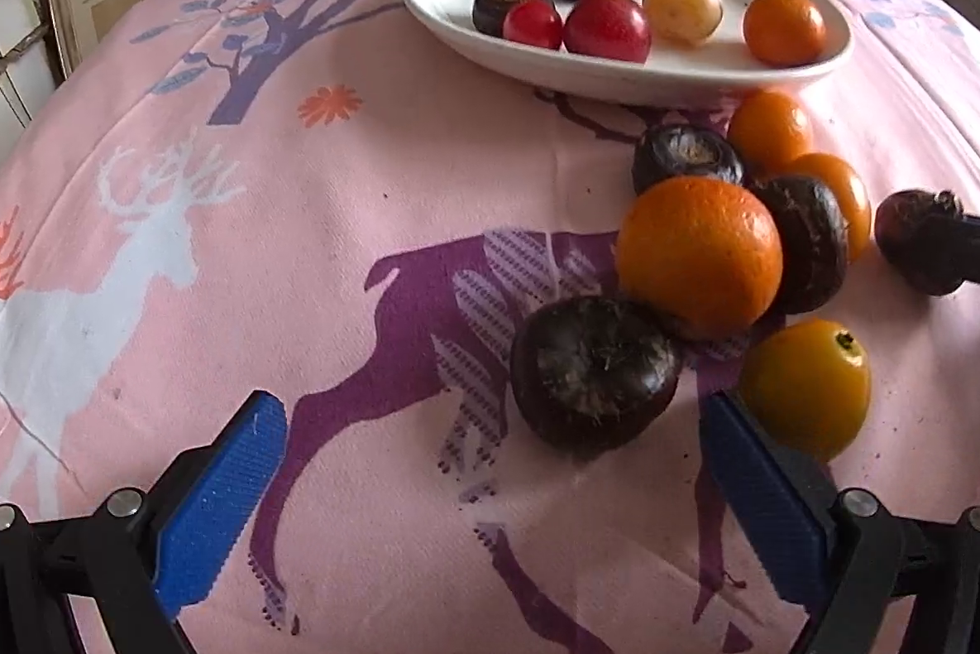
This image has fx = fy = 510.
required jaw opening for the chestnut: 4.0 centimetres
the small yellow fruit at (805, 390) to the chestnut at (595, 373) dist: 5.0 centimetres
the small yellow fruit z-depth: 9.6 centimetres
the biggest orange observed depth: 11.5 centimetres
